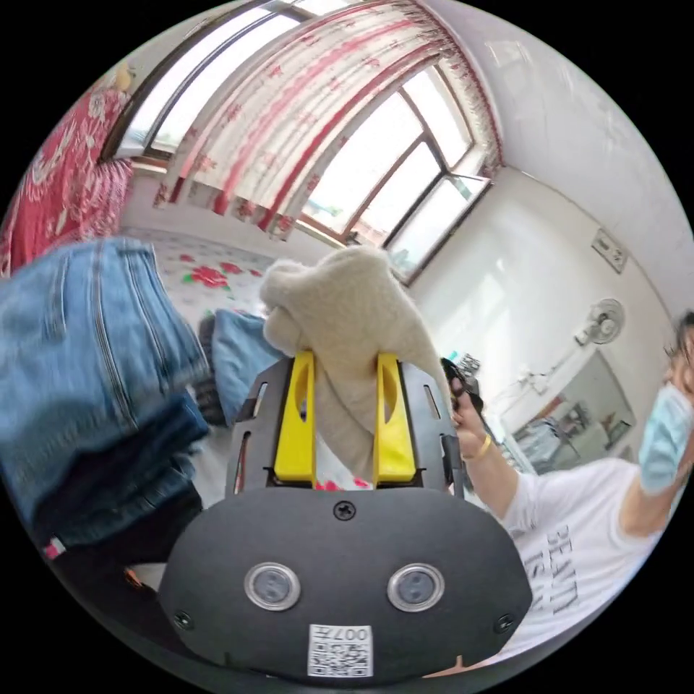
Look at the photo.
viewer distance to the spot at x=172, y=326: 18.9 cm
